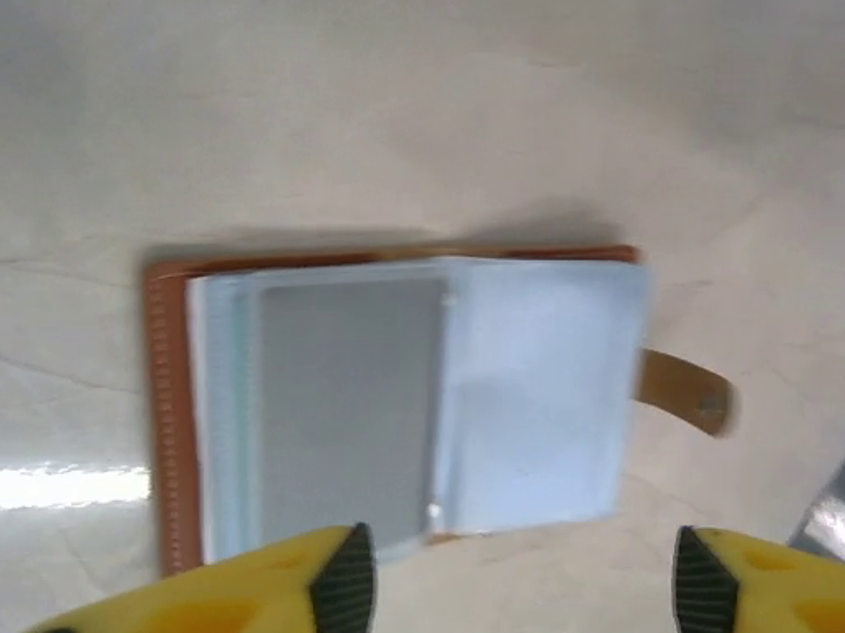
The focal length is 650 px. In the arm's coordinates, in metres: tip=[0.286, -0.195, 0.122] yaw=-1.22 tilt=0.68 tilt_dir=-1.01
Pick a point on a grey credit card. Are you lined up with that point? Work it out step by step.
Grey credit card: at (347, 403)
Where the gripper would land if lowered vertically: (286, 360)
Error right in the picture: about 0.015 m
Error up in the picture: about -0.016 m
Picture right, in the arm's axes = (cos(yaw), sin(yaw)) = (cos(-1.22), sin(-1.22)) = (0.344, -0.939)
Picture up, in the arm's axes = (-sin(yaw), cos(yaw)) = (0.939, 0.344)
Move = error right * picture right + error up * picture up = 0.015 * (0.344, -0.939) + (-0.016) * (0.939, 0.344) = (-0.010, -0.020) m
Target = tip + move = (0.286, -0.195) + (-0.010, -0.020) = (0.276, -0.215) m
Distance to move = sqrt((-0.010)^2 + (-0.020)^2) = 0.022 m
Lined up (within 0.02 m)? 0.022 >= 0.02, so no
